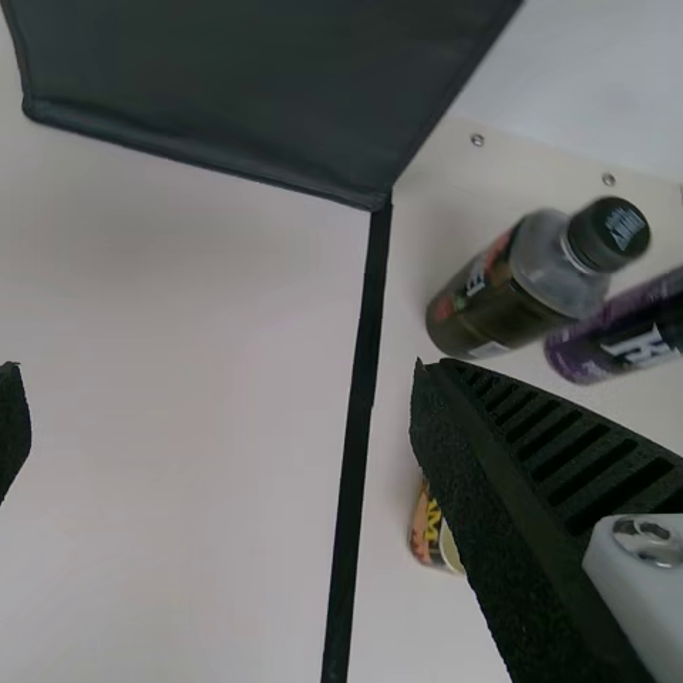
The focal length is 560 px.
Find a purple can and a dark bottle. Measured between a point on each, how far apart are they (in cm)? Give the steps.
Purple can: pixel (642, 320), depth: about 37.6 cm
Dark bottle: pixel (521, 278), depth: about 33.5 cm
Gap in the image plane: about 10.5 cm
Depth gap = 37.6 - 33.5 = 4.1 cm
Straight-line distance = sqrt(gap in the image plane^2 + depth gap^2) = sqrt(10.5^2 + 4.1^2) = 11.3 cm
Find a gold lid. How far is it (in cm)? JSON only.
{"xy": [430, 530], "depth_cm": 37.3}
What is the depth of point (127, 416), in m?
0.380
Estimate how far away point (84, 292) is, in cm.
40.0
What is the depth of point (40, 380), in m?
0.376
